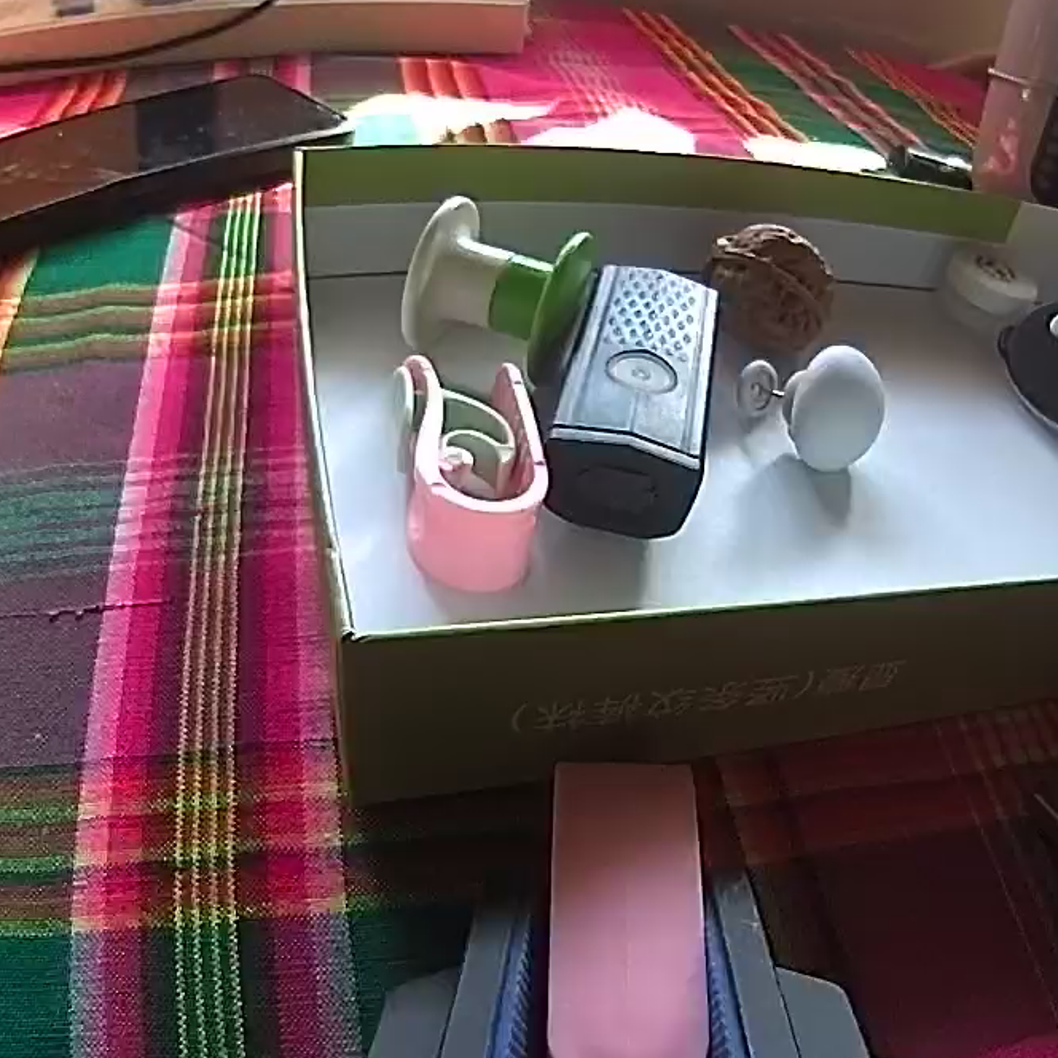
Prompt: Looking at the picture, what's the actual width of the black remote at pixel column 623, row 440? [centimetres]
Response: approximately 2.7 centimetres

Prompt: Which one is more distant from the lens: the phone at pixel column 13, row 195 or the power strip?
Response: the power strip

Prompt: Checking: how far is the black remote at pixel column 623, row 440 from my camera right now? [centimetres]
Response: approximately 16.0 centimetres

